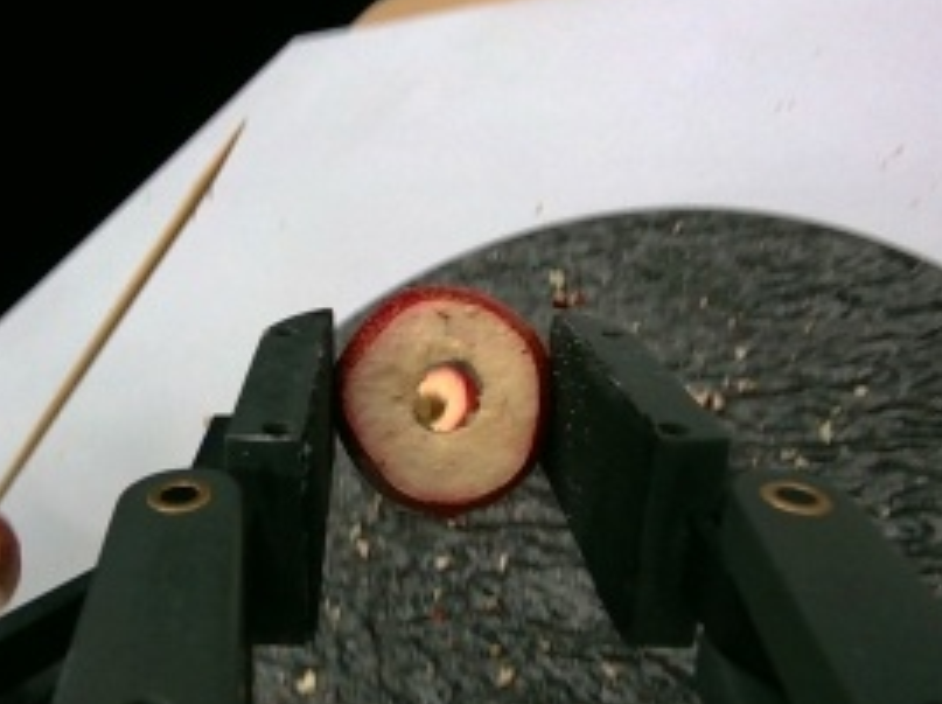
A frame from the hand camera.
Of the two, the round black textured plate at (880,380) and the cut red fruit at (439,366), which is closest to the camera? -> the cut red fruit
